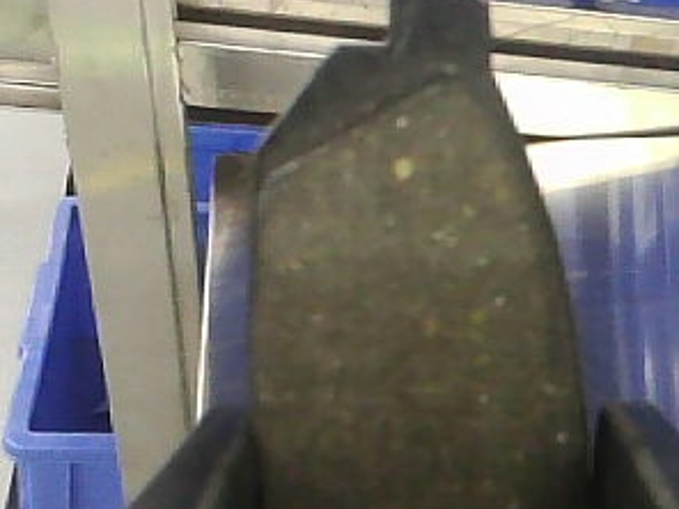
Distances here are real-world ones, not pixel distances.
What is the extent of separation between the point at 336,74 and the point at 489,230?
0.024 metres

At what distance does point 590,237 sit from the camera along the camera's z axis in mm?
594

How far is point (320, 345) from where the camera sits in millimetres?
108

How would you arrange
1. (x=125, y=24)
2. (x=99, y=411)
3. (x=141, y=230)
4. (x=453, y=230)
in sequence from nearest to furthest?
(x=453, y=230)
(x=125, y=24)
(x=141, y=230)
(x=99, y=411)

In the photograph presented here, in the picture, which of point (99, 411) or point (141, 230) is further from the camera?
point (99, 411)

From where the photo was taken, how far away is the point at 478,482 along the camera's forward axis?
0.357 ft

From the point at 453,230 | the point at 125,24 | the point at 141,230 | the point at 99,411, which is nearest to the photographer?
the point at 453,230

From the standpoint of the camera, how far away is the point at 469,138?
108 millimetres

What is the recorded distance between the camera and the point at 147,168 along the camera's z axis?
2.172 ft

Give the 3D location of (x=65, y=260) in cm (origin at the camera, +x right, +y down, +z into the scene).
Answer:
(-25.0, 0.4, 106.8)

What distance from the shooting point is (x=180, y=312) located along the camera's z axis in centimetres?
72.2

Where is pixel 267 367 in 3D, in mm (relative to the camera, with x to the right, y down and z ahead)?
(-7, 11, 109)

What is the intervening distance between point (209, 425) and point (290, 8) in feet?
1.943

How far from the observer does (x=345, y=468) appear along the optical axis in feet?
0.357

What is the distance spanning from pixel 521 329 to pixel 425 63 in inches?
1.12

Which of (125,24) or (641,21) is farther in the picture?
(641,21)

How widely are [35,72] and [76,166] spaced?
0.243ft

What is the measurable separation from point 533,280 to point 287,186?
0.025 m

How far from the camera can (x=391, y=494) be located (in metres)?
0.109

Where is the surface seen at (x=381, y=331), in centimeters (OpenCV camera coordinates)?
(0.4, 0.7, 10.7)

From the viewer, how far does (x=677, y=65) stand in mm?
721

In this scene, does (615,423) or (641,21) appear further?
(641,21)

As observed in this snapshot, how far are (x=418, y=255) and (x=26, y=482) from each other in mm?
867
